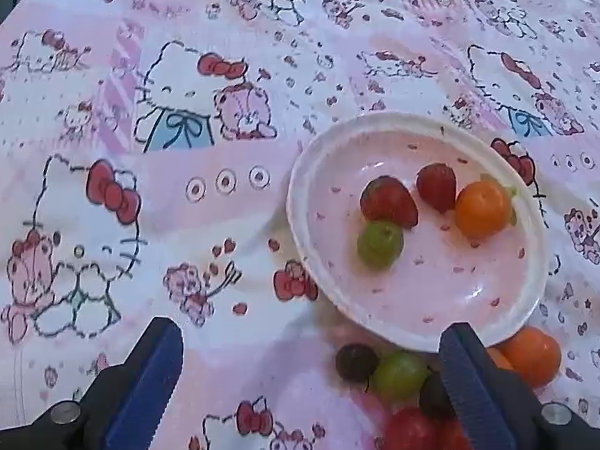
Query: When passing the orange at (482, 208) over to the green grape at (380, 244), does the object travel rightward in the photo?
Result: No
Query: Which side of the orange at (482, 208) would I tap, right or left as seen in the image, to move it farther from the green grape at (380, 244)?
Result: Left
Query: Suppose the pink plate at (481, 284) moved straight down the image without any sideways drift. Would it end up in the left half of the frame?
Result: No
